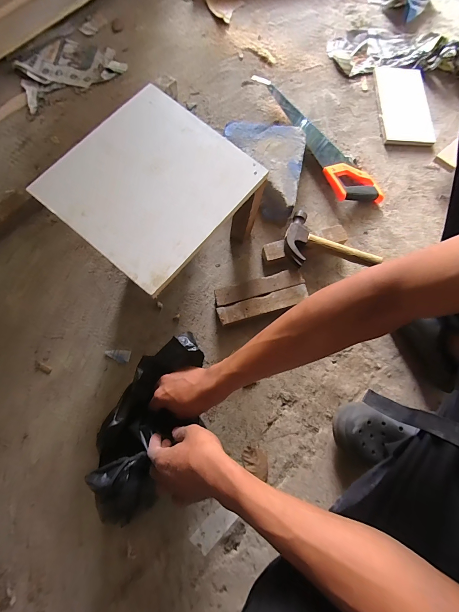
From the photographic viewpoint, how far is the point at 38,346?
591mm

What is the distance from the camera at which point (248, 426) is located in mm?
560

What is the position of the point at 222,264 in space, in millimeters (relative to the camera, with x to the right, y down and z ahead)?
(-16, -100, 659)

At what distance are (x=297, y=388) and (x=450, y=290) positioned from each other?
0.41 meters

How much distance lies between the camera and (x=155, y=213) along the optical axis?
0.46 metres

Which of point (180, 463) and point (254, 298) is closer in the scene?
point (180, 463)

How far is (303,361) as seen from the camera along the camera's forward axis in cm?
34.3

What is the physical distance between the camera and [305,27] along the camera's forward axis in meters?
0.88

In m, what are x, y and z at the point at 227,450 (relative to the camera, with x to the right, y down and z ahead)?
(-0.003, 0.287, 0.548)

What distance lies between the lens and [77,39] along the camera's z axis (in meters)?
0.84

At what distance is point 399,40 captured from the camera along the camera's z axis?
88.4 centimetres

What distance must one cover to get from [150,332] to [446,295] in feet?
1.71

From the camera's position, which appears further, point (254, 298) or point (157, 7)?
point (157, 7)

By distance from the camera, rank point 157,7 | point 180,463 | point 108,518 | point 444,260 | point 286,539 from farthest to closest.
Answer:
1. point 157,7
2. point 108,518
3. point 180,463
4. point 286,539
5. point 444,260

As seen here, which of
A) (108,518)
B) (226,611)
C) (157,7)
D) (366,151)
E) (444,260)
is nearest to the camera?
(444,260)

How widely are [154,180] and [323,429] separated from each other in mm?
574

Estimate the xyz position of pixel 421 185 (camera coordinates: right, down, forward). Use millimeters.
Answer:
(512, -321, 737)

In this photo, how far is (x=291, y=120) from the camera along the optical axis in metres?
0.76

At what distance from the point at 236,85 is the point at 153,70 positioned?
0.838ft

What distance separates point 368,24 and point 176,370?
1.25 metres

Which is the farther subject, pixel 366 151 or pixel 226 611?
pixel 366 151

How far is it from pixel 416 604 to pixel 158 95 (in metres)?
0.72

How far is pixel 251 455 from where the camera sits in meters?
0.54
